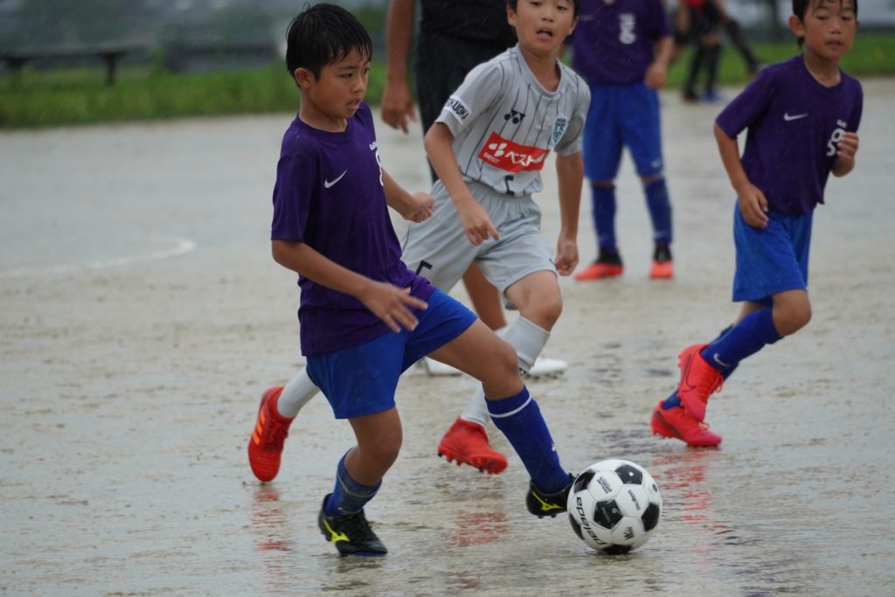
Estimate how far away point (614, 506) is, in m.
8.312
